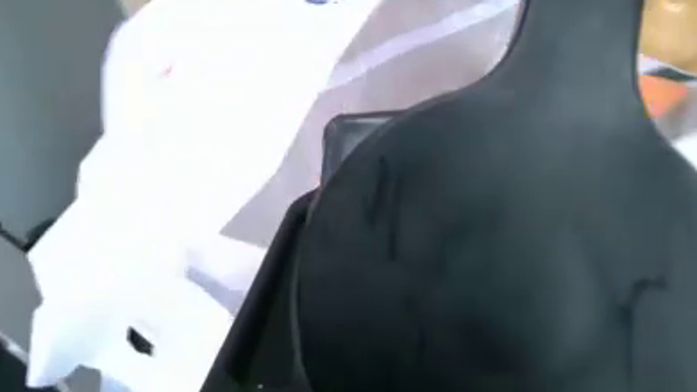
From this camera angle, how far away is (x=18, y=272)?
28.52 inches

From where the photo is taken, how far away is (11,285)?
716 mm

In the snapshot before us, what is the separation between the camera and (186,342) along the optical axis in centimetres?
16.5

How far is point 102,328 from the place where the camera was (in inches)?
6.19

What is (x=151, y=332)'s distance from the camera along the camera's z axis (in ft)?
0.538
